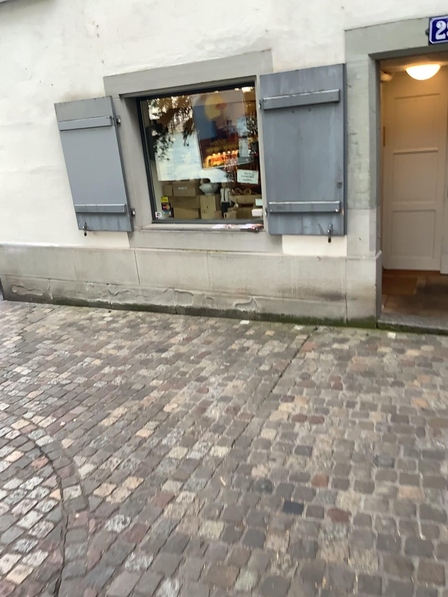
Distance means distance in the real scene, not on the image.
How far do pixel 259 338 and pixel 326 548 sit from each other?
88.3 inches

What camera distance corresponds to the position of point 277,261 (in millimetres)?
4254

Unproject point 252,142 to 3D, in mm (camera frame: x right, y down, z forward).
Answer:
(251, -1293, 4285)

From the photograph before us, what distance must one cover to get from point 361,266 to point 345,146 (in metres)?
0.94

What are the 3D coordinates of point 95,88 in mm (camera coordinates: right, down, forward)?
(-1152, -1841, 4492)

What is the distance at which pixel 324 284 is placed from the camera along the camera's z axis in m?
4.13

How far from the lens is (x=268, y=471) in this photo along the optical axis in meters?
2.38

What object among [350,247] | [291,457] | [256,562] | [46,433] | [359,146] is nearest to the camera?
[256,562]

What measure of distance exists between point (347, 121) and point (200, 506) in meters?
2.79

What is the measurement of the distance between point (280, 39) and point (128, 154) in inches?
67.6

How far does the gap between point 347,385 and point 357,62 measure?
221 cm

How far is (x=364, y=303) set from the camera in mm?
4070

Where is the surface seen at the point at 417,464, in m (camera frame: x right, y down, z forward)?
(0.91, 0.80, 2.32)

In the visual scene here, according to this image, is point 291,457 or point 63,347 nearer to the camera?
point 291,457

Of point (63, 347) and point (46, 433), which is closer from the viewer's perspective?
point (46, 433)

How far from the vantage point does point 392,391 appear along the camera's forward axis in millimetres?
2977

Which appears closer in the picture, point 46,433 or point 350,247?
point 46,433

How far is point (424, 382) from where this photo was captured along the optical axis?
3.04 meters

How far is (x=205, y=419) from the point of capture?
2.90 metres

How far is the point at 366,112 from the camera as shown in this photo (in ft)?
11.7

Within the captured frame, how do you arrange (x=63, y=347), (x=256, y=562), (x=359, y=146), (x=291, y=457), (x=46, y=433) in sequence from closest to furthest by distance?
(x=256, y=562) < (x=291, y=457) < (x=46, y=433) < (x=359, y=146) < (x=63, y=347)

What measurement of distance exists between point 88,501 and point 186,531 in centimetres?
55

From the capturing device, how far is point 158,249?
15.8 feet
